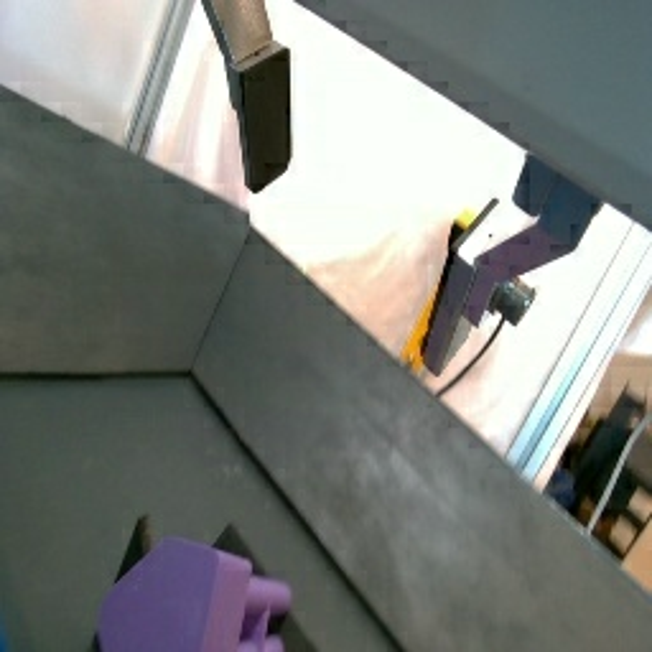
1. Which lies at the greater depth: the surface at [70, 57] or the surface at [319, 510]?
The surface at [70, 57].
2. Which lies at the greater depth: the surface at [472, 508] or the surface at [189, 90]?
The surface at [189, 90].
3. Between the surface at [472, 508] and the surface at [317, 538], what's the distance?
Best guess: 17.3 cm.
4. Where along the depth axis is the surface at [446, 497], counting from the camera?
About 44.3 cm.
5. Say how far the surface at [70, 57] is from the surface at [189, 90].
I get 25.7 cm.
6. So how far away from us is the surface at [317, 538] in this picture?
I'd say 42.4 cm.
